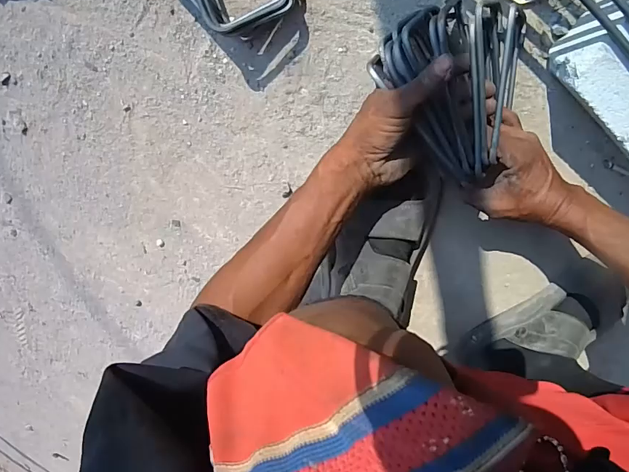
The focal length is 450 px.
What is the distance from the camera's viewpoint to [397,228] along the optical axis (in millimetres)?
420

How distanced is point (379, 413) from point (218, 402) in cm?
8.2

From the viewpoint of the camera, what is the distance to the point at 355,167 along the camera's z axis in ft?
1.134

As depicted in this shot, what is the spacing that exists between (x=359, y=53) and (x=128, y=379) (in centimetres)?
33.9

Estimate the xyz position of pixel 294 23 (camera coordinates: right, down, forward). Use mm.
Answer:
(-26, -198, 390)

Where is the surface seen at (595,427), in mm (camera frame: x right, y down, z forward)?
(217, 160, 286)

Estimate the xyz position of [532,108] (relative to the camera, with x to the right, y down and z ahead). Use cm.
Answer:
(21.6, -13.0, 40.0)

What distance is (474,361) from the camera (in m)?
0.560

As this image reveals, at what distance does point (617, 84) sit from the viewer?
0.302 m

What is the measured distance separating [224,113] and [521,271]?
390 millimetres

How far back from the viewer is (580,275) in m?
0.470

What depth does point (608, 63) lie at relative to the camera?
0.963 ft

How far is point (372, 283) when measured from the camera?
0.432m

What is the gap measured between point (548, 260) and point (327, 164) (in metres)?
0.315

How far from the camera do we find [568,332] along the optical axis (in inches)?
17.78

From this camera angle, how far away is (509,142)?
0.344 metres
